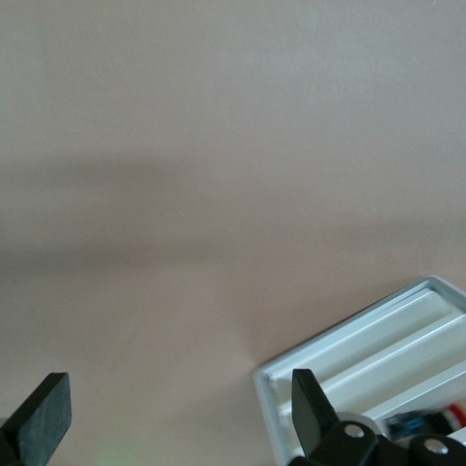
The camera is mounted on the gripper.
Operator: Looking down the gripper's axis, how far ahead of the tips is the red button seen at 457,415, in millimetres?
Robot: 196 mm
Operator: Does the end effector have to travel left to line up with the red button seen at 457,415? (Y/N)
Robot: N
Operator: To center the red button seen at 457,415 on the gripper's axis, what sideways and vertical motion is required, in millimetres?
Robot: right: 259 mm / down: 132 mm
